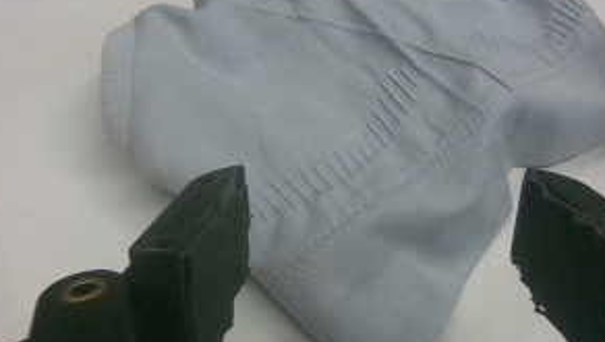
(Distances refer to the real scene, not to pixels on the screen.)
1. Judging from the image, how far is the spot at 7,210 from the spot at 299,173?
Roughly 119 mm in a straight line.
2. how about the spot at 7,210, is it farther than 100 mm from the camera
yes
3. From the camera's point of view, is the spot at 363,291 or the spot at 52,195 farther away?
Farther: the spot at 52,195
4. Range to the spot at 299,173?
178 mm from the camera.
5. Which one is more in the foreground, the spot at 533,36 or the spot at 299,150?
It looks like the spot at 299,150 is nearer.
6. Calculate the distance from the spot at 52,195 to the spot at 467,139.
~176 mm
